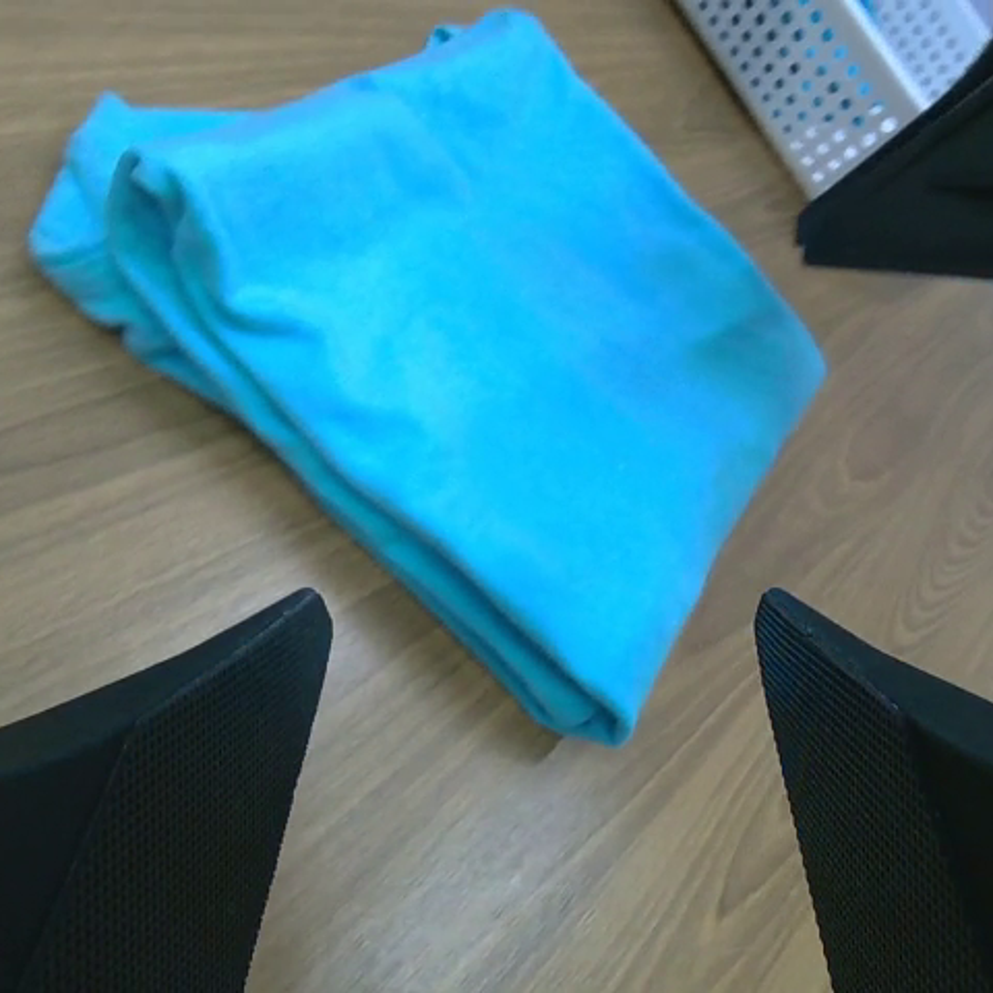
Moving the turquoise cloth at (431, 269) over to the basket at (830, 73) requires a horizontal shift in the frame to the right.
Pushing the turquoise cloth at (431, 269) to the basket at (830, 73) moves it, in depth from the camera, farther
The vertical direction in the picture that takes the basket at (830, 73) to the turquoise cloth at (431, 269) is down.
